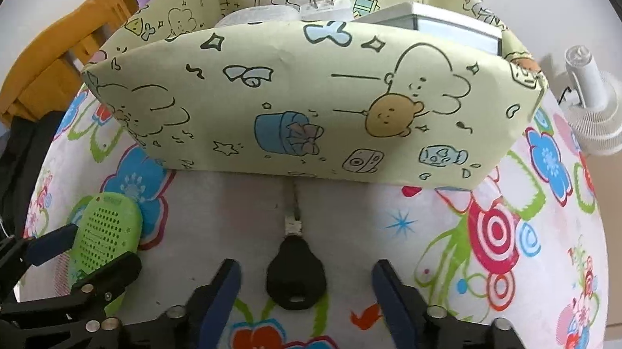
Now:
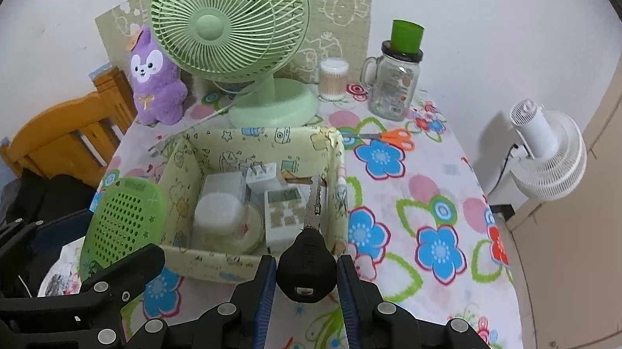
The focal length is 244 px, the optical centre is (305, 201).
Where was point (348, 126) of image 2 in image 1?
hidden
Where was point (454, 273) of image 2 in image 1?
[565, 192]
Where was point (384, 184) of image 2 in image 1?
hidden
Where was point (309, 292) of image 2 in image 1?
moved
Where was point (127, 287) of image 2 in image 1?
on the gripper
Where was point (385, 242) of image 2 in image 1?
hidden
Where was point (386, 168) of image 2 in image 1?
hidden
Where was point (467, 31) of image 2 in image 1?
out of view
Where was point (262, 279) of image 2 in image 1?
on the gripper
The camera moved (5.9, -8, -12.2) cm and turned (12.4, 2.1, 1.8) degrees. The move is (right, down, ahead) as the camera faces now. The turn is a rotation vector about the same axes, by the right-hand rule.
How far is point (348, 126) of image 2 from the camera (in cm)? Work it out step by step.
Same point in image 1: hidden, so can't triangulate
Depth by eye: about 41.1 cm
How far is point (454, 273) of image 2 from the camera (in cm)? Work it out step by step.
Same point in image 1: (565, 192)
Lens distortion: too large to triangulate
Depth by eye: about 26.2 cm
